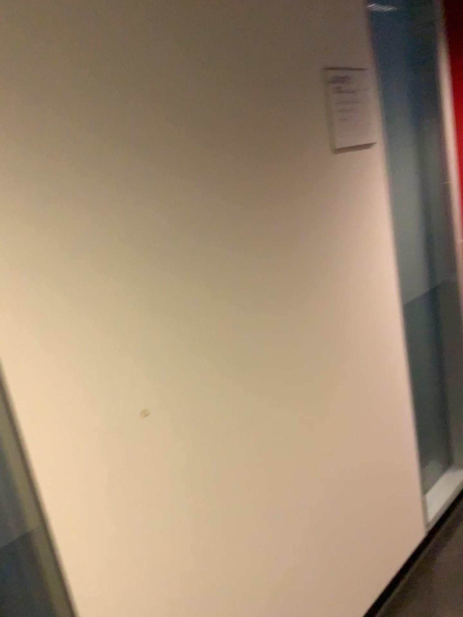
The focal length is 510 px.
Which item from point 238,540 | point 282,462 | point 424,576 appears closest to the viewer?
point 238,540

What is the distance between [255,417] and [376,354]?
0.54 metres

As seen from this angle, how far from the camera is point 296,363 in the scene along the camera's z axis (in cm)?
132

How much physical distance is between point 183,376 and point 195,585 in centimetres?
46

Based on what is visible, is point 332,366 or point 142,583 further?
point 332,366

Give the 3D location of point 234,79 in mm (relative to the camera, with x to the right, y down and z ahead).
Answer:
(8, -489, 1128)

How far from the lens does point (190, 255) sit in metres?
1.07

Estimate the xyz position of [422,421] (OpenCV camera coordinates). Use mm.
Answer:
(690, 432, 1847)

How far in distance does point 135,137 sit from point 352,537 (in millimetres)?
1285

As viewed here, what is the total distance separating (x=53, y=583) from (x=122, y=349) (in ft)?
2.37

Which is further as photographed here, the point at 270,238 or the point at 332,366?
the point at 332,366

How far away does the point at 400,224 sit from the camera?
5.88 feet

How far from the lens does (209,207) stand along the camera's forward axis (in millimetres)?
1101

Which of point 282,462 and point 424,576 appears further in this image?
point 424,576

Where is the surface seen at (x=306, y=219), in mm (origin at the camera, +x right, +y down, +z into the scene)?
(196, -213, 1323)

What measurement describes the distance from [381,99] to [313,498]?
46.9 inches

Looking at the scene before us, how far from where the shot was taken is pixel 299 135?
1288 millimetres

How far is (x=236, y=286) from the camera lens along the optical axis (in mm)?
1164

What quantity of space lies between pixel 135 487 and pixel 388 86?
1.38m

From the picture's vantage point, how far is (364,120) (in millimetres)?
1486

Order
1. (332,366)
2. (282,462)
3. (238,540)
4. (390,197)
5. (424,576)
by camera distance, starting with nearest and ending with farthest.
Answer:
(238,540), (282,462), (332,366), (390,197), (424,576)

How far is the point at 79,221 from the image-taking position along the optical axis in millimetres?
898

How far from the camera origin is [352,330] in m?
1.49
